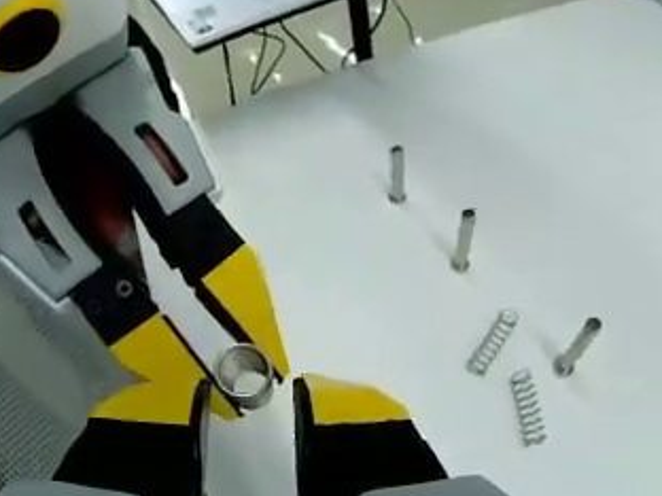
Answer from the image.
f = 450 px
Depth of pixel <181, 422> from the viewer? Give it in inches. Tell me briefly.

Estimated at 3.4 inches.

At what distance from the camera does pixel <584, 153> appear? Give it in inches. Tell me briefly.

Estimated at 17.1 inches.

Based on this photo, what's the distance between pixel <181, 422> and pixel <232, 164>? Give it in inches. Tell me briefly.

Around 16.6 inches, point to point.

